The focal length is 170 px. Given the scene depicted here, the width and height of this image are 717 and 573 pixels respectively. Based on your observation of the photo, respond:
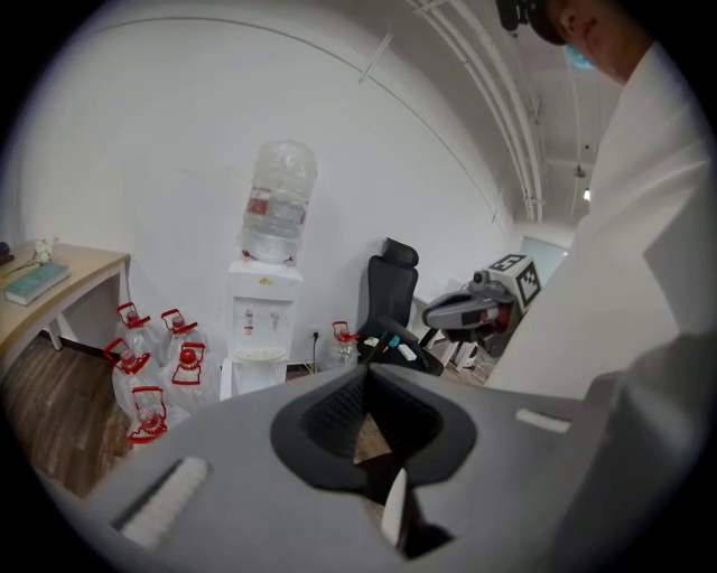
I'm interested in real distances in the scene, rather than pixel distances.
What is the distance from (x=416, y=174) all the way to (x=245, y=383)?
68.23 inches

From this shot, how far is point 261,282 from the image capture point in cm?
58.7

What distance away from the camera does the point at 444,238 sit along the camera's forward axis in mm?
1453

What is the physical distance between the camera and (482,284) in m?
0.221

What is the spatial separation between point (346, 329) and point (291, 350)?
42.7 cm

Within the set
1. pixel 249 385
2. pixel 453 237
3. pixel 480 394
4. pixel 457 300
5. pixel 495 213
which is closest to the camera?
pixel 480 394

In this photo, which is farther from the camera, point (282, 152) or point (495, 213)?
point (495, 213)

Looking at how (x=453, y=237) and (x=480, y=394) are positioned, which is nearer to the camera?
(x=480, y=394)

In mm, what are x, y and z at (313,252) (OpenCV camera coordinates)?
(-275, -190, 951)

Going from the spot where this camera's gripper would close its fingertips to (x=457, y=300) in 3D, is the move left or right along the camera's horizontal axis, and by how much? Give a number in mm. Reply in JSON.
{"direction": "right", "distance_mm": 138}

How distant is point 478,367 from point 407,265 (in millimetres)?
2022

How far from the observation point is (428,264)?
1.444 meters

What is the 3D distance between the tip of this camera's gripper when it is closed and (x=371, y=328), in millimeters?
1037

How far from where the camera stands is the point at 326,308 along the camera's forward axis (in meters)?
1.113

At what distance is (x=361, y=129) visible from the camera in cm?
81.9

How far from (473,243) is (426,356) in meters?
1.477

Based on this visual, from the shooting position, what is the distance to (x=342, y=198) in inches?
36.38

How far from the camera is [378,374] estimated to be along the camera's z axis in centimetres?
9.4

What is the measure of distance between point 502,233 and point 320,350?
9.901 feet

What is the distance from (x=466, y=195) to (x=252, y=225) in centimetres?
187.3

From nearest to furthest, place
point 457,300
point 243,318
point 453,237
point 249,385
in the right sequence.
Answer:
point 457,300
point 243,318
point 249,385
point 453,237

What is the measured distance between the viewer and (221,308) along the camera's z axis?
29.90 inches

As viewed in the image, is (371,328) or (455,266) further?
(455,266)

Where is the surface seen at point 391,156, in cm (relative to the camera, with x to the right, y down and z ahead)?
(20.7, -86.9, 96.8)

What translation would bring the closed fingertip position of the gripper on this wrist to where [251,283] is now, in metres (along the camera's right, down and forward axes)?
(-0.414, -0.058, 0.458)

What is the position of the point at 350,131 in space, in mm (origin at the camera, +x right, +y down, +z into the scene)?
(-62, -912, 797)

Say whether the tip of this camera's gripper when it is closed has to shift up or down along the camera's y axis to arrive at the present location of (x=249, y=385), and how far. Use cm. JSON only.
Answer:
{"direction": "down", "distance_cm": 47.9}
